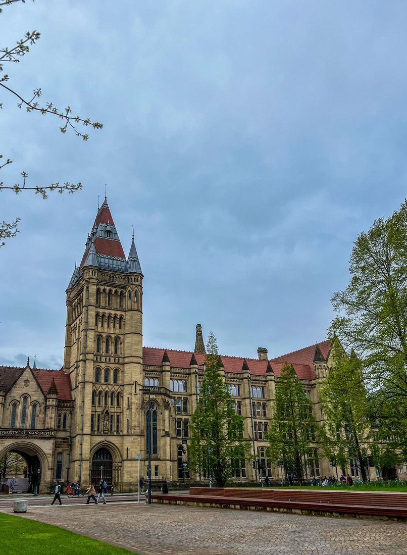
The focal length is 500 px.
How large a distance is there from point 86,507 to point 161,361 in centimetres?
3507

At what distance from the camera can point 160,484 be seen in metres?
56.9

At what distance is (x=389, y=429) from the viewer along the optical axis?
34.7m

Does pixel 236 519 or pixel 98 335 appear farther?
pixel 98 335

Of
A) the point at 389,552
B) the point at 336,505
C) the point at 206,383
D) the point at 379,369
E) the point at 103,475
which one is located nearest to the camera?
the point at 389,552

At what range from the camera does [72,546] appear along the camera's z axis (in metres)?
13.0

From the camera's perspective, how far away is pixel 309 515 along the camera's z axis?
21.3 m

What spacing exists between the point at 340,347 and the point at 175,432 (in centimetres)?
3635

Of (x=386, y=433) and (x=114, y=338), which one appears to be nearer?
(x=386, y=433)

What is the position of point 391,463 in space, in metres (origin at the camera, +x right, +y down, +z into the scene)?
(16.70, 16.56, 44.84)

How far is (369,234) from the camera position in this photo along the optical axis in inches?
1250

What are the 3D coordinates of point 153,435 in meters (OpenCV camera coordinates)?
(-5.95, 18.70, 59.25)

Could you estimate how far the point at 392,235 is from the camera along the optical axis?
29.1 meters

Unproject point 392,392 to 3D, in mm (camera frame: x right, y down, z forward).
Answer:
(10534, 6407, 28066)

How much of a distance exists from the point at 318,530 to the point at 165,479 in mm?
43876

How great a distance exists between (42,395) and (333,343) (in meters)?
36.2

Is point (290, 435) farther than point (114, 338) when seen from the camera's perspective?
No

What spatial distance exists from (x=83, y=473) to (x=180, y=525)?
124 ft

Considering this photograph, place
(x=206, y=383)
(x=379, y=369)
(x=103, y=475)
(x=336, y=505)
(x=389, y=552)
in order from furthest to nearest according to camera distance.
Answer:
(x=103, y=475)
(x=206, y=383)
(x=379, y=369)
(x=336, y=505)
(x=389, y=552)

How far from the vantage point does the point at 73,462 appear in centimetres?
5458

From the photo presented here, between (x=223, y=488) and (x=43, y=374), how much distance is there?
3694cm

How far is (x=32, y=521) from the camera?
21009 millimetres

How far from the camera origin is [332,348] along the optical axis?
3654 centimetres
